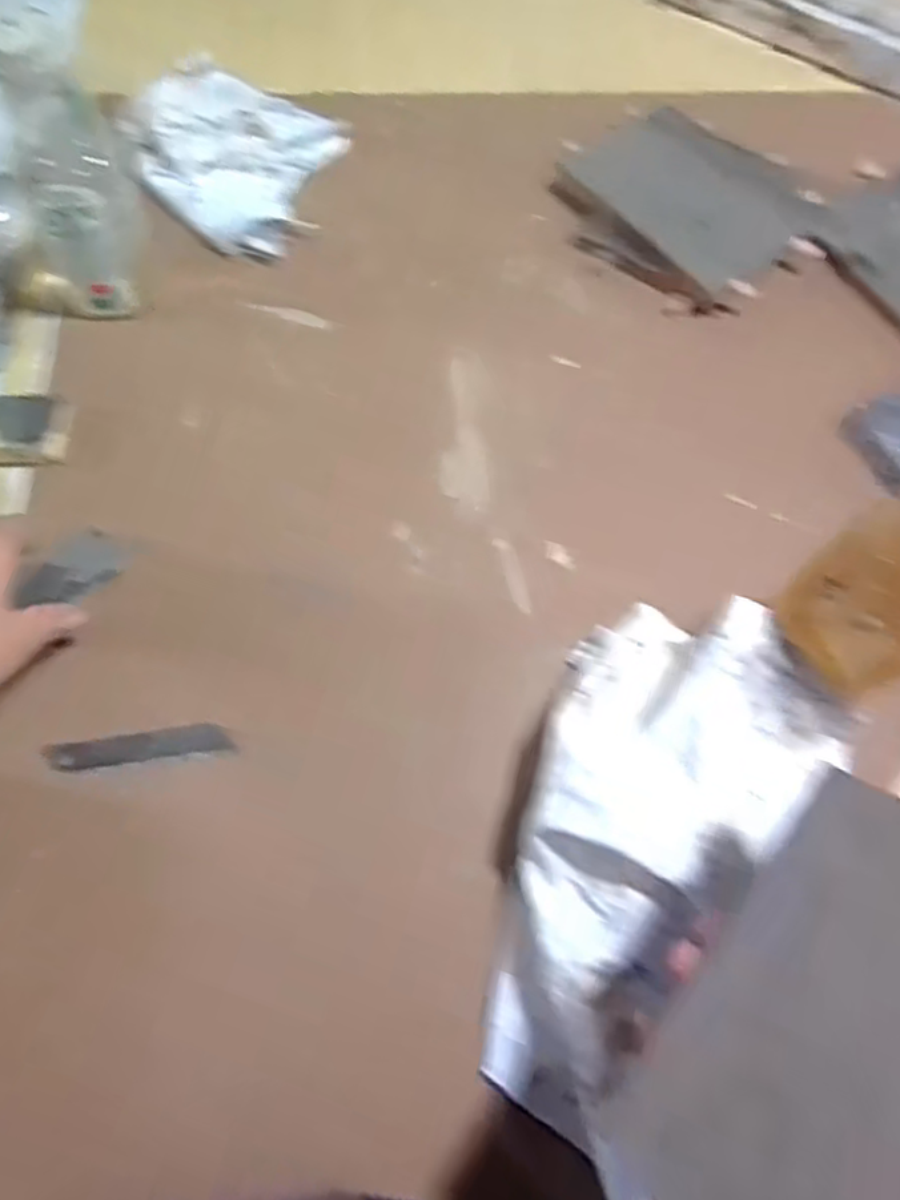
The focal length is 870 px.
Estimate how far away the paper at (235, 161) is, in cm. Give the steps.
Endpoints: (122, 115), (297, 222)
Actual span ≈ 15.9 cm
Span in the image = √((297 − 122)² + (222 − 115)²) = 205 px
Distance from the camera = focal length × actual span / span in the image = 870 × 15.9 / 205 = 67.5 cm
